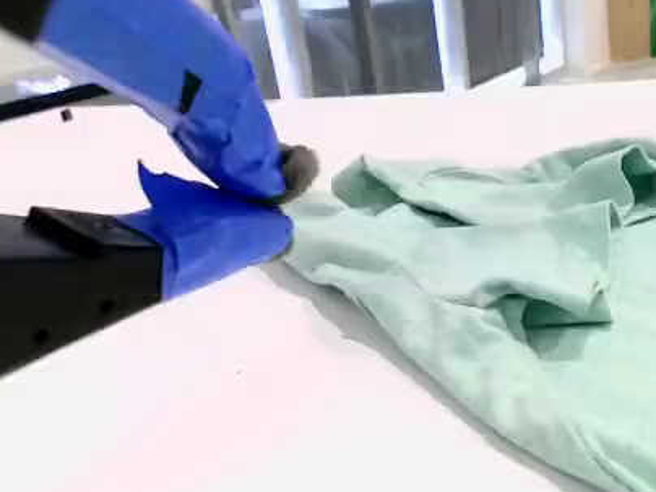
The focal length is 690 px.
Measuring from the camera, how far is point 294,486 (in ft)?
0.662

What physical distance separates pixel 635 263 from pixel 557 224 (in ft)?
0.136

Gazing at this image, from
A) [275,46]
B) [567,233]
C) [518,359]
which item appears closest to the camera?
[518,359]

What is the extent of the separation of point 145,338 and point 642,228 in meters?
0.235

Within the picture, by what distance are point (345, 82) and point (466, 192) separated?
2.001 metres

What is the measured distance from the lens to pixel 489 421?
0.211m

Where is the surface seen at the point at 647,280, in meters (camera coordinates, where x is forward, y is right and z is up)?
(0.276, 0.128, -0.015)

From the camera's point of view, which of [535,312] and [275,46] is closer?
[535,312]

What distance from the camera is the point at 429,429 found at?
215 mm

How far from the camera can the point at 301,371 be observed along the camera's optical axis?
0.855 feet

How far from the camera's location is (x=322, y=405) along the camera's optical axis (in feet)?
0.778

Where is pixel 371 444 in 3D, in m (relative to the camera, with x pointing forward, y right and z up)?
(0.212, 0.013, -0.066)

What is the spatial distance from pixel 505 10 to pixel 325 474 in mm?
2587

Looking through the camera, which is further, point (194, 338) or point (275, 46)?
point (275, 46)

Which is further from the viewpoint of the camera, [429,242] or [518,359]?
[429,242]

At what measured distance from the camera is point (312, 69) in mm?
2274

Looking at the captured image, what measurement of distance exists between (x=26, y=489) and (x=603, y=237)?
0.240m

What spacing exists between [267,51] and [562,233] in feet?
6.671

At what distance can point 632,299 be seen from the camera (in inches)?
10.38

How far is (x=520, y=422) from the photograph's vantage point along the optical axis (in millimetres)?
204

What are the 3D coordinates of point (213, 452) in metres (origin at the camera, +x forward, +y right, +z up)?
(0.224, -0.035, -0.071)

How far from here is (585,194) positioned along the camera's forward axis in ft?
1.141

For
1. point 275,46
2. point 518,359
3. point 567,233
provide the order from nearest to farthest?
1. point 518,359
2. point 567,233
3. point 275,46
